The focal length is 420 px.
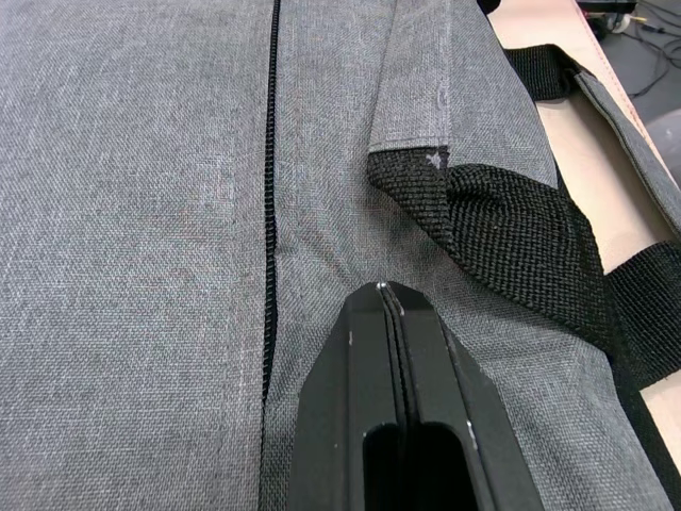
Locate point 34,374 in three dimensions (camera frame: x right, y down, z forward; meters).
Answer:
(-0.063, 0.025, 0.084)

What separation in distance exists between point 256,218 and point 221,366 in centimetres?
3.7

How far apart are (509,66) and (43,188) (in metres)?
0.14

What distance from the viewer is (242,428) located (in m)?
0.08

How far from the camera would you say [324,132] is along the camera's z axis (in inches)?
4.74

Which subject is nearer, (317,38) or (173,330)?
(173,330)

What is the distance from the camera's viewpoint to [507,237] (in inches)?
3.89

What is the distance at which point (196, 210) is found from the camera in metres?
0.10

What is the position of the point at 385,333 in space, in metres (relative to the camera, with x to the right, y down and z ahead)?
(0.008, 0.014, 0.072)

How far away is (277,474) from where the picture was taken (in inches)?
2.97

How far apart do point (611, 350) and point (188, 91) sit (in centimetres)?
13.2

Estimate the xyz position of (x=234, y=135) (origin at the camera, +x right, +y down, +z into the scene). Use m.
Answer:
(-0.030, -0.033, 0.118)

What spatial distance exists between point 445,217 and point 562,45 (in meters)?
0.14

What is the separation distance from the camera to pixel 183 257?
98mm

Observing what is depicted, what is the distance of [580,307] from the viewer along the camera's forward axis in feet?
0.31

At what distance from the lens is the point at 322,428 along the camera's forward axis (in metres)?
0.06

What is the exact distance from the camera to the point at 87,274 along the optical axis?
95 mm

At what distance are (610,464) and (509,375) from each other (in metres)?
0.02

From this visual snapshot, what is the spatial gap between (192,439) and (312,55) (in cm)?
11.4
